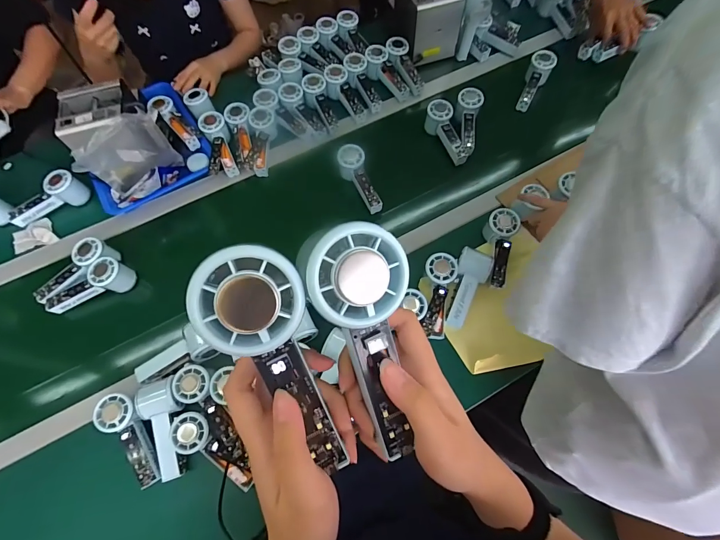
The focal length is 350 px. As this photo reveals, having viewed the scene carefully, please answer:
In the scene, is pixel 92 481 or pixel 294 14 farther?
pixel 294 14

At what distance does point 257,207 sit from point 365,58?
44.5 centimetres

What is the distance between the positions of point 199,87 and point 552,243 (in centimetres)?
86.9

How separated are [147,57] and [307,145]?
1.831 feet

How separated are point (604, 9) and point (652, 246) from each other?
884 mm

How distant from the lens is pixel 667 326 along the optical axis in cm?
28.7

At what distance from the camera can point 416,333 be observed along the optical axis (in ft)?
0.756

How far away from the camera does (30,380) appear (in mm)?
983

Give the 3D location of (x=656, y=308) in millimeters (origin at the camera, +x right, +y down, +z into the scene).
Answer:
(239, 31, 279)

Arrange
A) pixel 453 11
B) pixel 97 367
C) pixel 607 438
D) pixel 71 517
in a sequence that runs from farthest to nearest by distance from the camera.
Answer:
pixel 97 367 > pixel 453 11 > pixel 71 517 > pixel 607 438

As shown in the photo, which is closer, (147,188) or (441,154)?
(147,188)

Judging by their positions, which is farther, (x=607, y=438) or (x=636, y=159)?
(x=607, y=438)

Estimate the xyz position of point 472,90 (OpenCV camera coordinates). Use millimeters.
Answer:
(255, -408, 782)

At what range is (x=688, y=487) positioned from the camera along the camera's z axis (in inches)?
14.18

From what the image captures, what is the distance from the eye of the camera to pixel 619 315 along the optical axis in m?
0.295

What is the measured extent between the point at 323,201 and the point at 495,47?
0.603 metres

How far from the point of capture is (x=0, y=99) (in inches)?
30.37

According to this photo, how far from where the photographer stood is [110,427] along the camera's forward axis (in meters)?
0.523

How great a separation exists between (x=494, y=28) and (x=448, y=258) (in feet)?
2.189

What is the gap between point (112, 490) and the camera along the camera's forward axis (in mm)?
604

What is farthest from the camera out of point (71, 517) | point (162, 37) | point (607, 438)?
point (162, 37)

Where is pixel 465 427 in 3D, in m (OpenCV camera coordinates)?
(0.066, 0.099, 0.218)

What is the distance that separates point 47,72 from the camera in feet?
2.729
